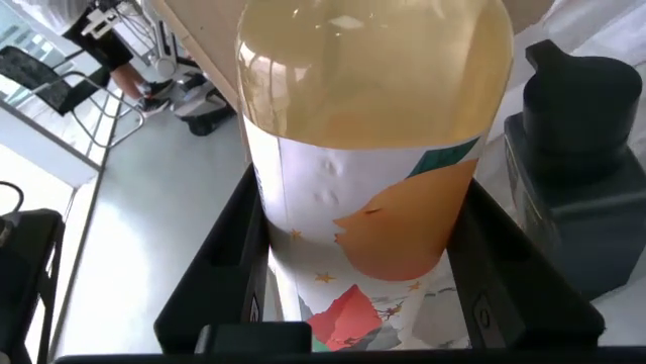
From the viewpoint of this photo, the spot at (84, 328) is 1431 mm away.
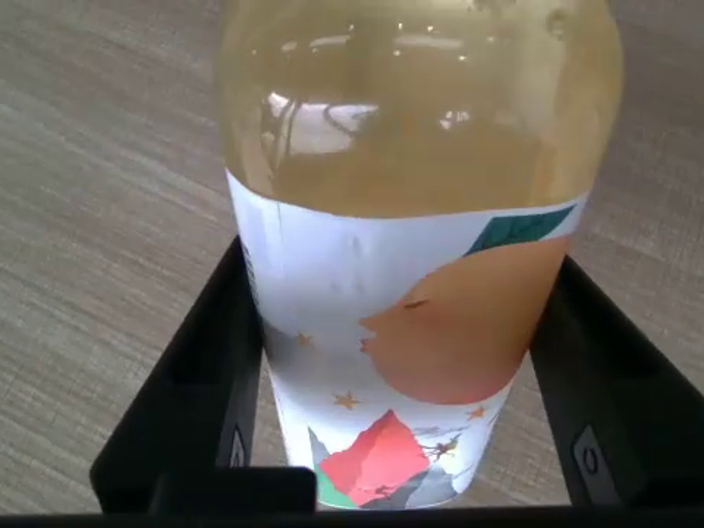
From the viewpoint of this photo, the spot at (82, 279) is 204 mm away.
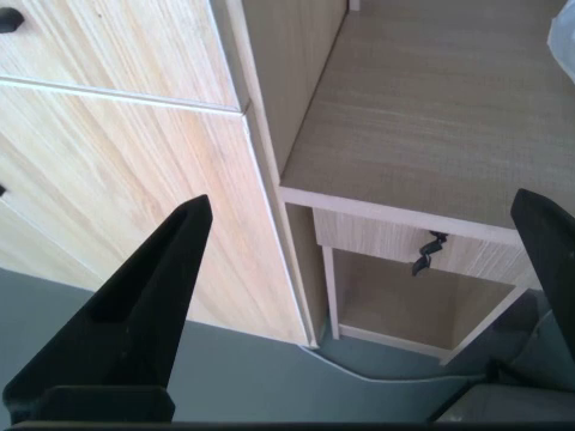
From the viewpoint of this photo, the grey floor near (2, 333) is 1101 mm away.
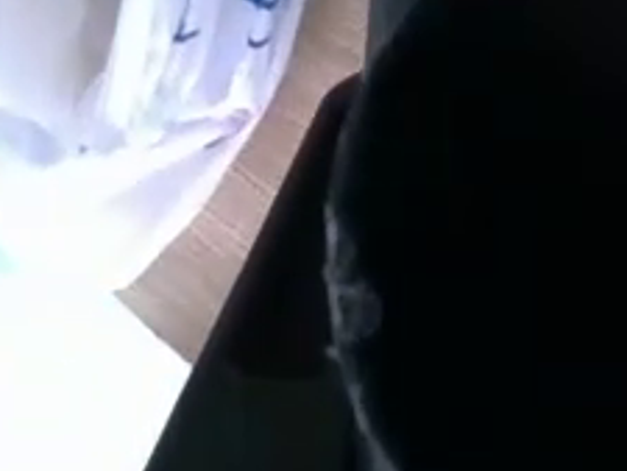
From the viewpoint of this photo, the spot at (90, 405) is 1802 mm away.
